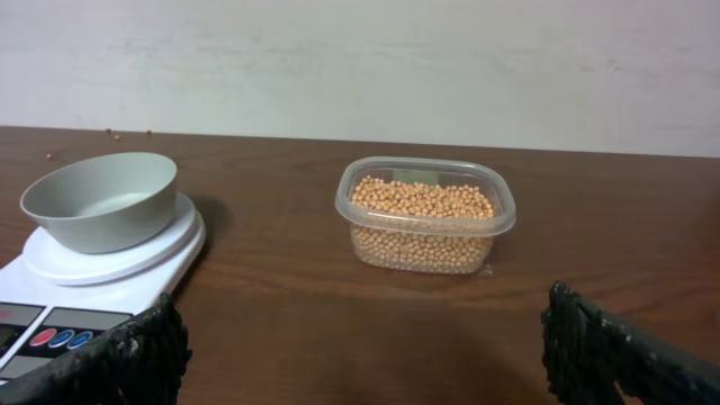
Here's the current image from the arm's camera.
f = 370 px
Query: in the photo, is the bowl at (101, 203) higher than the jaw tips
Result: Yes.
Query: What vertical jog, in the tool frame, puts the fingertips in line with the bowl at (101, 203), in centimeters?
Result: Down 8.2 centimeters.
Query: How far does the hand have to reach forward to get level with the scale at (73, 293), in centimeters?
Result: 16.2 centimeters.
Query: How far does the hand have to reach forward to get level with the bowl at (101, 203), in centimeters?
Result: 25.6 centimeters.
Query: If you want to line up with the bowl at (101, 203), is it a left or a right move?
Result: Left.
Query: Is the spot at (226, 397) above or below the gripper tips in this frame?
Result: Below.
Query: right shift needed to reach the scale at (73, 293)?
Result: No.
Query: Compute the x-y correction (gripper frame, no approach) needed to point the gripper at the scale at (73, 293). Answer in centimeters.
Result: Left 23.0 centimeters; down 11.8 centimeters.
